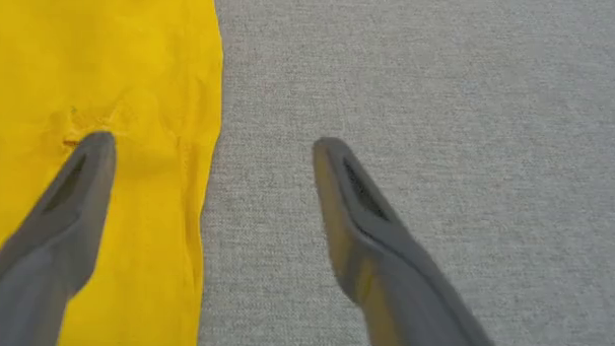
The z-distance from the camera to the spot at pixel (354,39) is 26 centimeters.
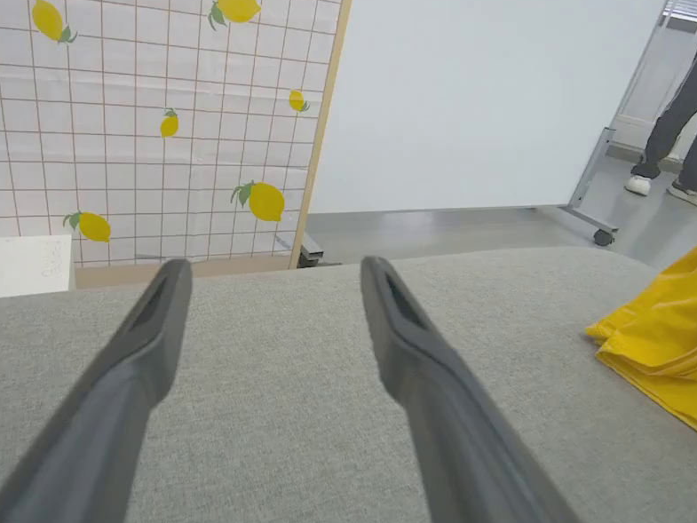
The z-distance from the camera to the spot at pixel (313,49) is 75 centimeters.
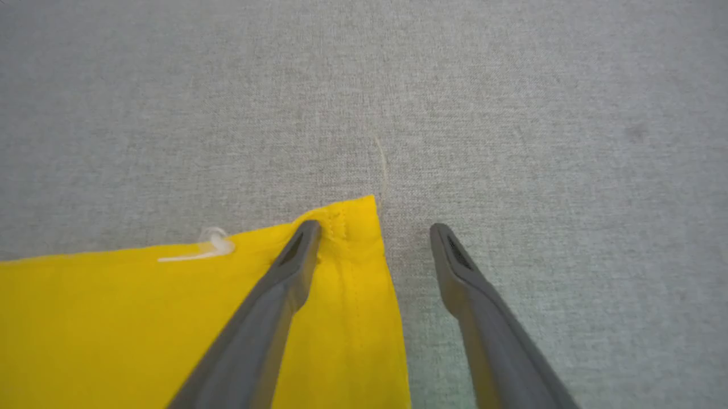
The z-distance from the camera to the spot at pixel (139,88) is 14 centimeters.
